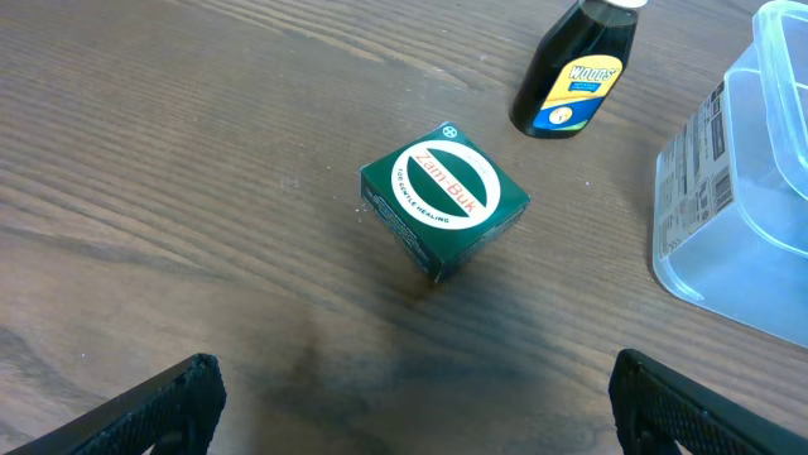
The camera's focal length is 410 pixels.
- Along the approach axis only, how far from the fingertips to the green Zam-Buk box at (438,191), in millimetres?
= 123
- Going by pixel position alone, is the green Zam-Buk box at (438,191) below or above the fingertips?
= above
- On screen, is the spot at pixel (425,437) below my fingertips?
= yes
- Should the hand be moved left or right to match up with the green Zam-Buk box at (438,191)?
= right
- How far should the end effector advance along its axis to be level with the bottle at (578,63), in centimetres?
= 17
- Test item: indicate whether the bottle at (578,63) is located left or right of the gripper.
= right
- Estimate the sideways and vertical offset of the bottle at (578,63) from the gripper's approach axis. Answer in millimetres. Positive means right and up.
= (94, 55)
